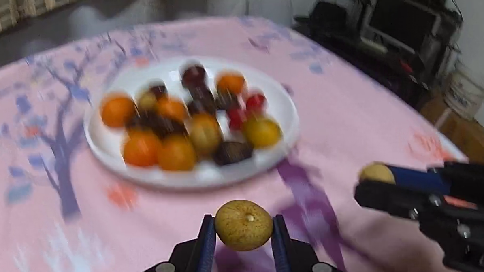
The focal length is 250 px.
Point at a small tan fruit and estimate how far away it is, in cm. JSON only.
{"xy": [244, 226], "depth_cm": 10.8}
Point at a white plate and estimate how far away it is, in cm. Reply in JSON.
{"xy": [105, 141], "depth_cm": 24.5}
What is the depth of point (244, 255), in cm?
19.4
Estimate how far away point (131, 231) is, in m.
0.19
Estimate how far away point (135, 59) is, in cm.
40.5
